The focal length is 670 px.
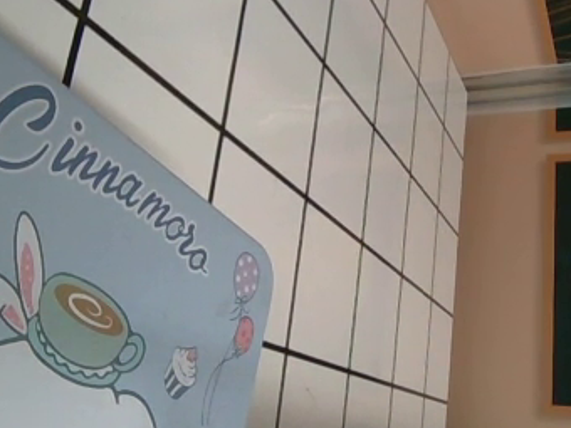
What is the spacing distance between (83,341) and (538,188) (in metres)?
0.758

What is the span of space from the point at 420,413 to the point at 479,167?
14.19 inches

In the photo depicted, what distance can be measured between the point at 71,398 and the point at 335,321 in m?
0.324

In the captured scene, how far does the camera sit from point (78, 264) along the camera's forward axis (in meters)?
0.164

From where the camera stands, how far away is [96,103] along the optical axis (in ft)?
0.909

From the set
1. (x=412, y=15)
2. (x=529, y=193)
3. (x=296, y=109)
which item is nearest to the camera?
(x=296, y=109)

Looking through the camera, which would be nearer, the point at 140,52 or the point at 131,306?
the point at 131,306

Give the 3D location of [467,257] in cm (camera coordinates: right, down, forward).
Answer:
(23.0, 5.5, 81.8)

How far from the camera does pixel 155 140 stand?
308 mm

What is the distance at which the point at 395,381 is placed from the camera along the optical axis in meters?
0.580

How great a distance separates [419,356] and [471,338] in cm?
16.3

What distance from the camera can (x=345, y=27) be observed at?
19.82 inches

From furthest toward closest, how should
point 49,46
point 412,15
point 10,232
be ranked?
1. point 412,15
2. point 49,46
3. point 10,232

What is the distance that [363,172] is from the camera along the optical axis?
525 mm

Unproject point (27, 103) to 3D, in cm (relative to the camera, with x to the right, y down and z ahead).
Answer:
(-5.6, -2.4, 15.4)

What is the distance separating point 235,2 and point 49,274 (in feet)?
0.822

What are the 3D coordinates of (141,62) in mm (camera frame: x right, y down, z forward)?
(-61, -65, 302)

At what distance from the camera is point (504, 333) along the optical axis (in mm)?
776

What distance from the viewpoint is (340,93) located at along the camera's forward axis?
0.490m

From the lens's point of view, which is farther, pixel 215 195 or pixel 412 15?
pixel 412 15

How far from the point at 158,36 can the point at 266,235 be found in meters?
0.128

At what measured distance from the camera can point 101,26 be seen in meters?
0.282

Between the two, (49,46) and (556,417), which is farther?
(556,417)
